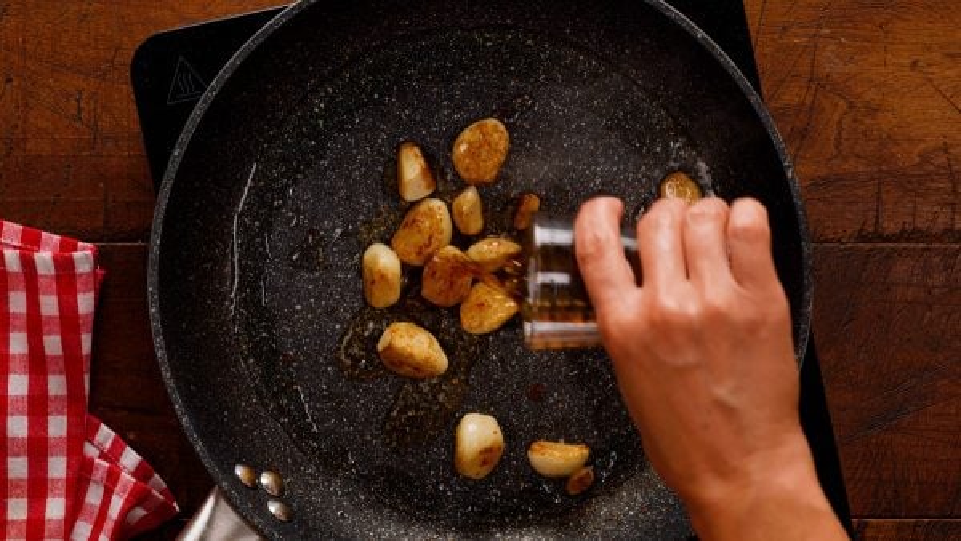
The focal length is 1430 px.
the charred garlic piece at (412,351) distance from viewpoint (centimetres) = 59.7
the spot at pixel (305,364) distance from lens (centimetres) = 61.5
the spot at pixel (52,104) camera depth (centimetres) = 62.5
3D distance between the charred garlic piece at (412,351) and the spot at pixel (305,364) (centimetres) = 5.1
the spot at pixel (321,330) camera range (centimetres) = 61.4
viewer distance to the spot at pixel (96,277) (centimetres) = 61.1
